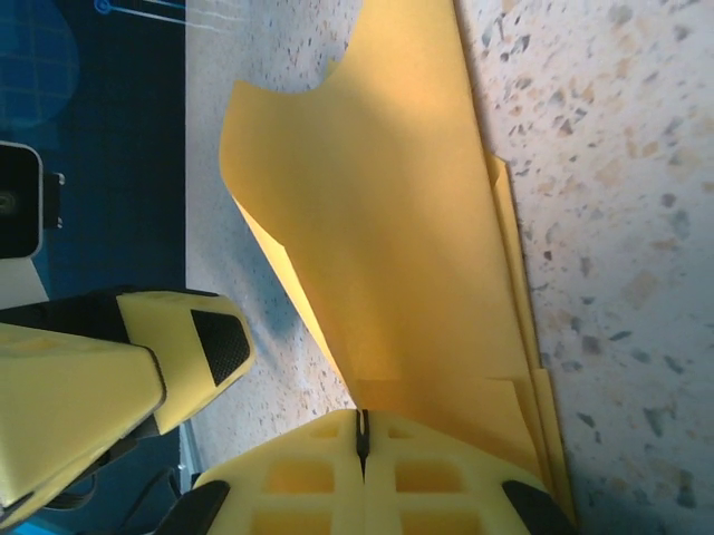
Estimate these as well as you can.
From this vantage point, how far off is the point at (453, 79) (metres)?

0.087 m

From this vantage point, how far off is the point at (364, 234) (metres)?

0.107 m

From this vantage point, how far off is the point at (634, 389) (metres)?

0.061 m

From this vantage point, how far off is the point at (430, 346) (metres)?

0.090 m

